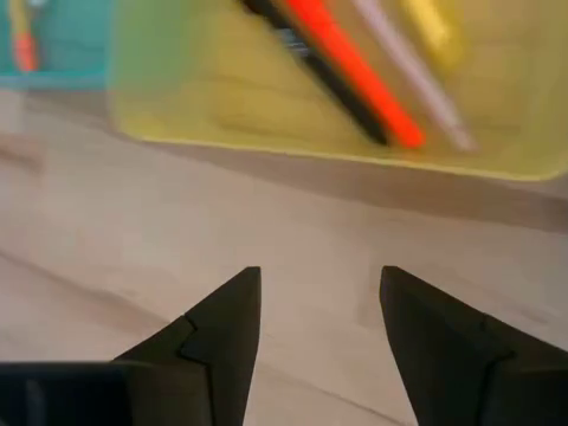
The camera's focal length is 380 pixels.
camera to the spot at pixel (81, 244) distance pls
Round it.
~28 centimetres
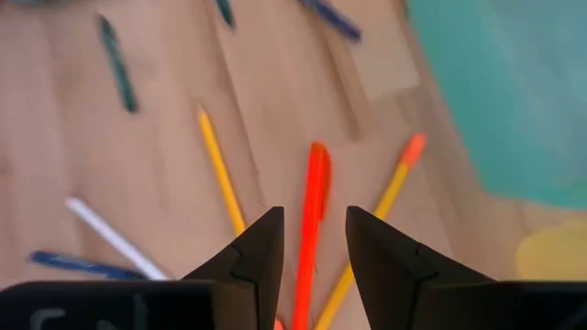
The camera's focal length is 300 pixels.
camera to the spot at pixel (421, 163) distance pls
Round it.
~21 centimetres
